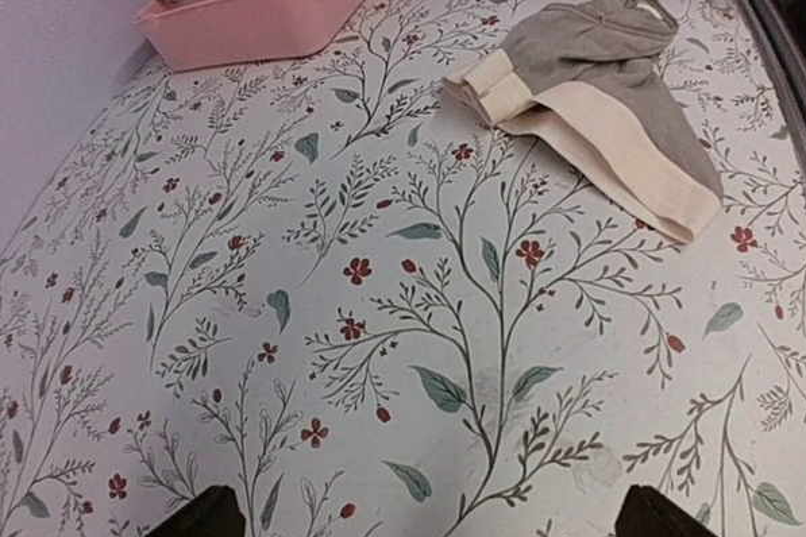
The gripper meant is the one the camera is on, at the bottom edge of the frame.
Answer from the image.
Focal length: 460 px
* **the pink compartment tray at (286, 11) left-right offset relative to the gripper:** Left 0.125 meters
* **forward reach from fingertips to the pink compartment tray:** 0.347 meters
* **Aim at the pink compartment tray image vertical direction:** Up
